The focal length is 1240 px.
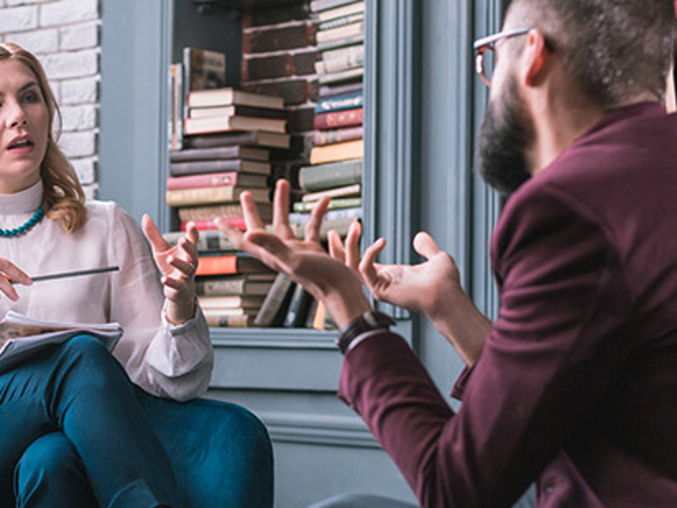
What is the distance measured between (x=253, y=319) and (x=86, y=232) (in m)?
1.12

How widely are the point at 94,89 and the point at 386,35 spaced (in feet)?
3.34

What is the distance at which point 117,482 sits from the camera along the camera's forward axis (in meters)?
1.89

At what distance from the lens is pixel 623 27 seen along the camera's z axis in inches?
56.3

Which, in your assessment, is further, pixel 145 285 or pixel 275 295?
pixel 275 295

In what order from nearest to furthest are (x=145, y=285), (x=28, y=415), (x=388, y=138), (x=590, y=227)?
1. (x=590, y=227)
2. (x=28, y=415)
3. (x=145, y=285)
4. (x=388, y=138)

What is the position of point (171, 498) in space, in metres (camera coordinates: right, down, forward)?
(-0.26, 0.38, 1.91)

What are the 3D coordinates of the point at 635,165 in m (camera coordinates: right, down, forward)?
(0.30, -0.09, 1.28)

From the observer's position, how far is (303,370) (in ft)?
10.9

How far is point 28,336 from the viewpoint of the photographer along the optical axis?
82.3 inches

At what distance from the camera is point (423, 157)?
10.5 ft

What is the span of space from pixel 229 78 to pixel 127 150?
0.38 metres

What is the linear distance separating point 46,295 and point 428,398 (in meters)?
1.17

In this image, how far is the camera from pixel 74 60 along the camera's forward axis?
379 cm

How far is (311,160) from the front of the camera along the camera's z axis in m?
3.48

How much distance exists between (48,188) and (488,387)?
4.83 ft

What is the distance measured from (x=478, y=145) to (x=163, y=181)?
2119 mm

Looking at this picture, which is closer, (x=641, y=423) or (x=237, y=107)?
(x=641, y=423)

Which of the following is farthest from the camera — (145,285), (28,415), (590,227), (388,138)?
(388,138)

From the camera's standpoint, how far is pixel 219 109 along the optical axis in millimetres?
3505

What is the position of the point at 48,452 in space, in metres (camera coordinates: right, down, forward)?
(-0.45, 0.31, 1.91)

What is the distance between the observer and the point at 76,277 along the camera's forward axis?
2.36 m

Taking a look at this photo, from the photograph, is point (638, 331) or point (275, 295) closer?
point (638, 331)
